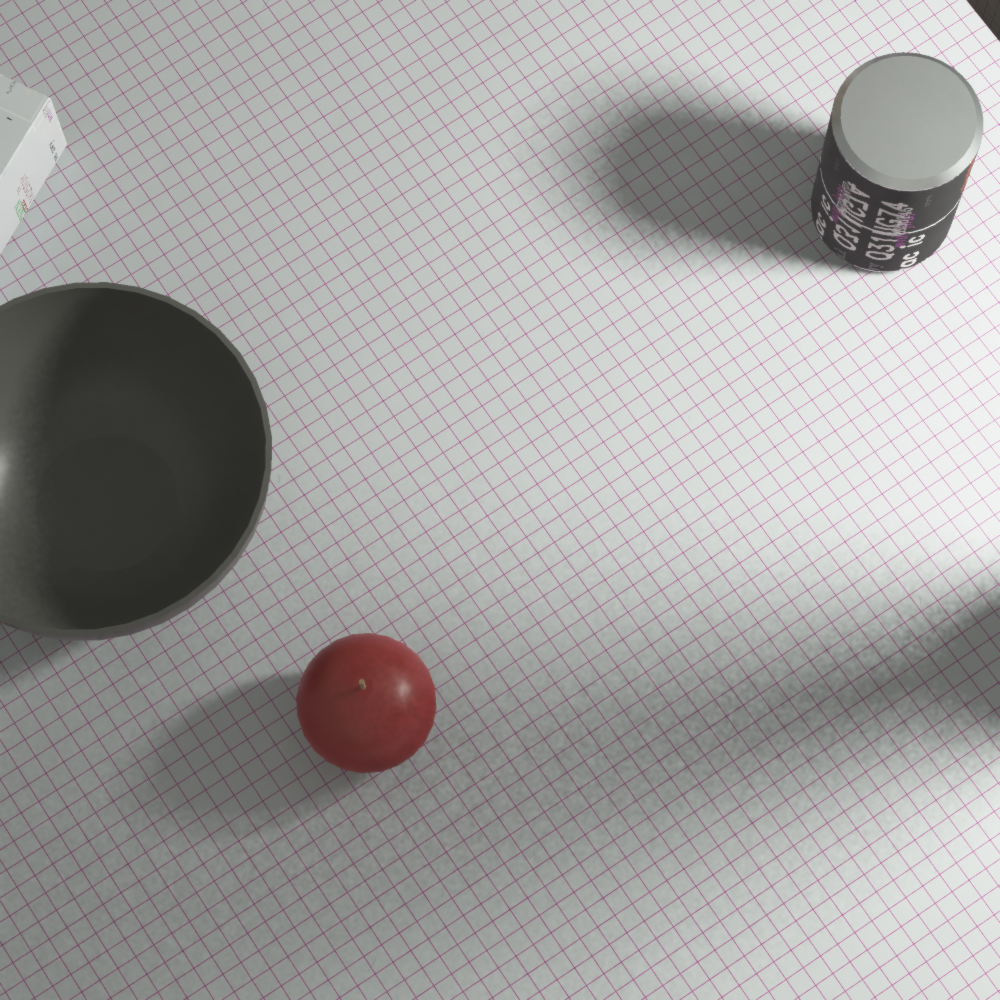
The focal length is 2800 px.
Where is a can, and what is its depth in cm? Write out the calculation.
Position in the image: (895, 161)
Edges: (823, 144), (967, 180)
Span in pixels = sqrt((967 - 823)**2 + (180 - 144)**2) = 148 px
Real span ~ 7.3 cm
Depth = focal length * real span / span in pixels = 2800 * 7.3 / 148 = 138.1 cm
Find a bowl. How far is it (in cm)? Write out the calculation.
Position in the image: (121, 460)
Edges: (136, 287), (136, 632)
Span in pixels = 632 - 287 = 345 px
Real span ~ 17.5 cm
Depth = focal length * real span / span in pixels = 2800 * 17.5 / 345 = 142.0 cm
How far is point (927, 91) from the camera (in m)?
1.361
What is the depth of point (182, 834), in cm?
136.2
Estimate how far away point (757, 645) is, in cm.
138.9
